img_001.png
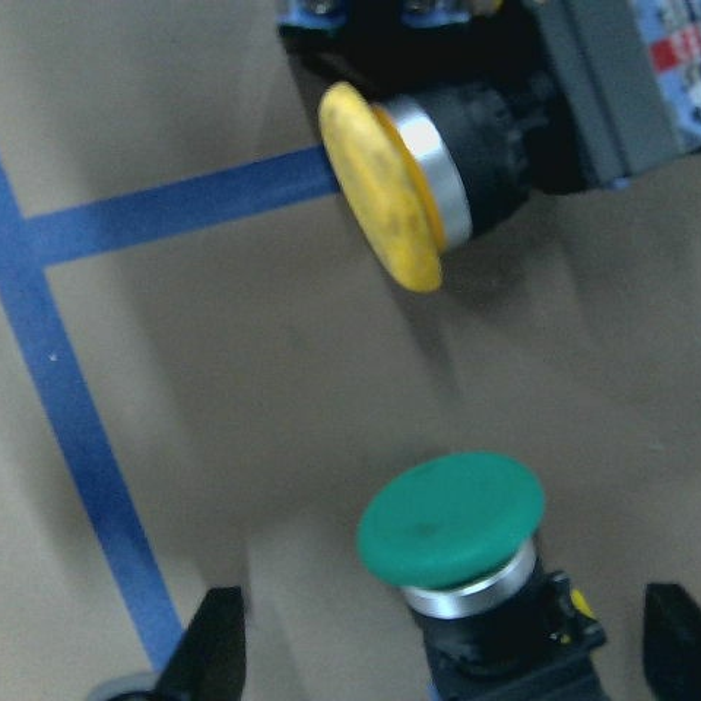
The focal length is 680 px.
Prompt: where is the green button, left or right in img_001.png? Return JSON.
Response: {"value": "right"}

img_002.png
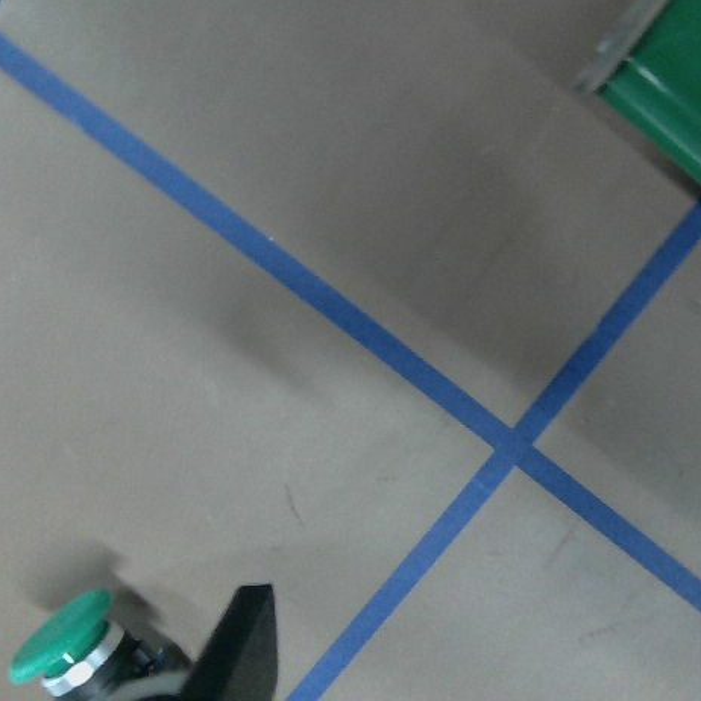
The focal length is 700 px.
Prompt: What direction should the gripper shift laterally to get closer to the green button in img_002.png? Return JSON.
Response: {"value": "left"}

